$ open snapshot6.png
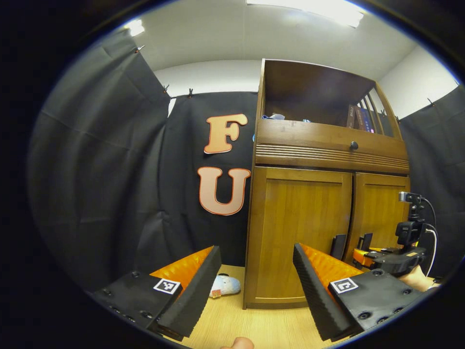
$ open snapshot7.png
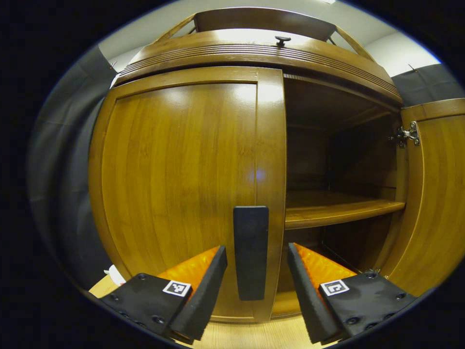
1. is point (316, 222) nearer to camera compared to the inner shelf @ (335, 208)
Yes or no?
yes
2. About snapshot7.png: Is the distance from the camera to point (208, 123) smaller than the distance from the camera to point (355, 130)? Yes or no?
yes
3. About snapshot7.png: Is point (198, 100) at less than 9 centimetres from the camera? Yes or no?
no
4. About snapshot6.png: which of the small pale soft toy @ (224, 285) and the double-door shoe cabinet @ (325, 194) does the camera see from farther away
the small pale soft toy
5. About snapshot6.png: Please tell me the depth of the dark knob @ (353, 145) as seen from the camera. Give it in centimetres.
about 33.0 centimetres
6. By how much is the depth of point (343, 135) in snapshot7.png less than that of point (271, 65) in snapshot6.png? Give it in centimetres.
19.4 centimetres
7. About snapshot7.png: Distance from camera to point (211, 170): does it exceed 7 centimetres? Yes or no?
yes
